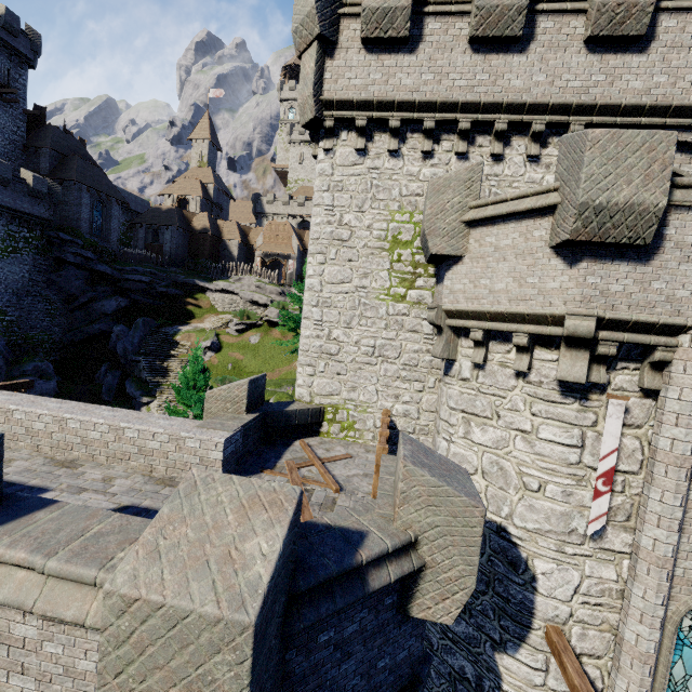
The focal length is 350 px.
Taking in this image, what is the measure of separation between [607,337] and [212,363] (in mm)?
32272

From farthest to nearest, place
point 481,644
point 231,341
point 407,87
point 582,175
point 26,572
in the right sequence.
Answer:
point 231,341 > point 407,87 > point 481,644 > point 582,175 > point 26,572

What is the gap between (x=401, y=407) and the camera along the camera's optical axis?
1098 centimetres

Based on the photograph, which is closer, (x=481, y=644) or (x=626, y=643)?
(x=626, y=643)

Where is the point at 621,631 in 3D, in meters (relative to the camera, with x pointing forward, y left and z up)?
(6.98, -5.55, -5.77)

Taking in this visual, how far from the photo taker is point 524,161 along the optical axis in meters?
10.0

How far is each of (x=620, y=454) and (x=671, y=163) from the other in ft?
17.6

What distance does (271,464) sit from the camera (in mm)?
8945

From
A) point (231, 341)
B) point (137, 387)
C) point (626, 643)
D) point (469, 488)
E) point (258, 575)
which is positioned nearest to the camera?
point (258, 575)

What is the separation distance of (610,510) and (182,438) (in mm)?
9232

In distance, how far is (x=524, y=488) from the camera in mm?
7633

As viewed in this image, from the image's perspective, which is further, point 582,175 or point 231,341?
point 231,341

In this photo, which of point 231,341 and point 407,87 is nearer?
point 407,87

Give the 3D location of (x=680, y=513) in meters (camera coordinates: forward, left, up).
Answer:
(6.38, -6.17, -3.08)

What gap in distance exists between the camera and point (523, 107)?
31.6 feet

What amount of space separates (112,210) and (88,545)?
4634 cm

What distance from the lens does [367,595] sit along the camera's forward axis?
14.0 feet

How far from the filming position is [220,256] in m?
52.2

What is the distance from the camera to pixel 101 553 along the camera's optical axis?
3883 mm

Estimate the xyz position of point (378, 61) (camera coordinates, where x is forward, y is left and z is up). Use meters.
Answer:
(10.06, -0.96, 8.29)

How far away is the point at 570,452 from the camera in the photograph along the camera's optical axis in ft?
23.5

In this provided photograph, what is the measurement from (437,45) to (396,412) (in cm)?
1074

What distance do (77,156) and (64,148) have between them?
5.11 feet
